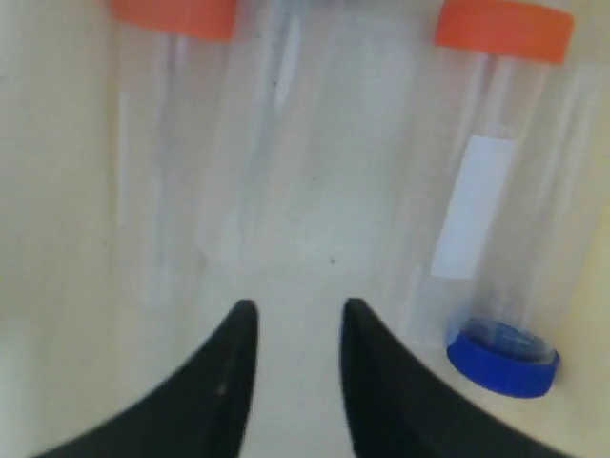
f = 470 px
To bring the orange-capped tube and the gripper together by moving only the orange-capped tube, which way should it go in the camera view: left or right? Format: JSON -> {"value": "left"}
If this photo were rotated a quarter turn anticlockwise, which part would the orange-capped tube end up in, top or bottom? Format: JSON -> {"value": "top"}
